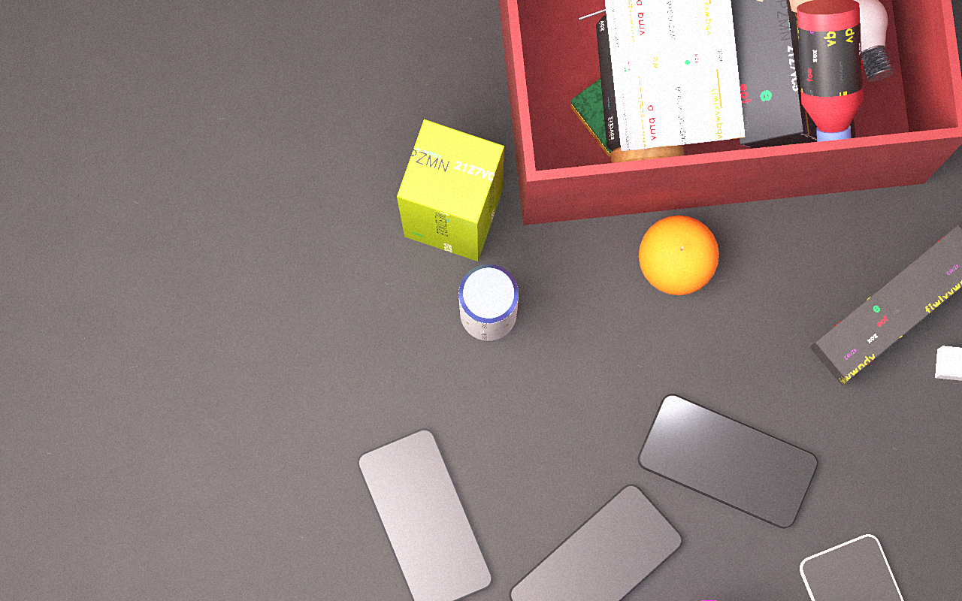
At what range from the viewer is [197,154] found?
7.667 ft

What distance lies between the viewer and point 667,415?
229.3 centimetres

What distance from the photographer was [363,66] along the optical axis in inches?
92.46

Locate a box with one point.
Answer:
(451,189)

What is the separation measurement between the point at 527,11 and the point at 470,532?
19.55 inches

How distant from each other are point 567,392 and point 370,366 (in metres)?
0.184

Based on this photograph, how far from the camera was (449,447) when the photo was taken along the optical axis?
90.46 inches

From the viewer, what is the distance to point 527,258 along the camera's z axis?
2.322m

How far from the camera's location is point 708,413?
229.3cm

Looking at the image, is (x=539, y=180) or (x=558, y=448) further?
(x=558, y=448)

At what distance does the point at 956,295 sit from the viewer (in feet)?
7.601

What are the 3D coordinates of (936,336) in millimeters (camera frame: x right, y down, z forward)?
(426, 33, 2311)

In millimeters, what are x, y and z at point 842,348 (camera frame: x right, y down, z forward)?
(331, 44, 2270)

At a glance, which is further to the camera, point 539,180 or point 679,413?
point 679,413

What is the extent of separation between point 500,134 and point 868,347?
1.307ft

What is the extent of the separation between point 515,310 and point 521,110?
0.201 metres

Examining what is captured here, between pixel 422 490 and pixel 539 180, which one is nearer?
pixel 539 180

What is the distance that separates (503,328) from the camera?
2246 mm
